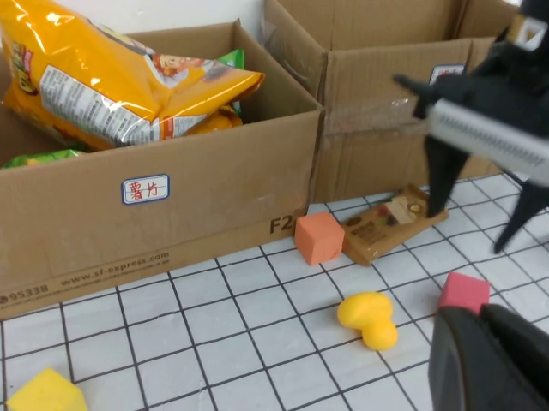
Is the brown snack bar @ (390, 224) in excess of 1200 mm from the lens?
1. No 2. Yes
1
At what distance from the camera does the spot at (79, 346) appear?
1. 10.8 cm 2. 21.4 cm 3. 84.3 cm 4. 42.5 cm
4
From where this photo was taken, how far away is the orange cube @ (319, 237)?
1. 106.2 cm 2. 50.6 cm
2
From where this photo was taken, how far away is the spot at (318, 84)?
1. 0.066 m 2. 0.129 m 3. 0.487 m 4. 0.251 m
3
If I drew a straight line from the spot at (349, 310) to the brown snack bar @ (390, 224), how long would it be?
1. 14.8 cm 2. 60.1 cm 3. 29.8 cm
1
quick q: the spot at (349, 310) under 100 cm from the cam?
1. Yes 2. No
1
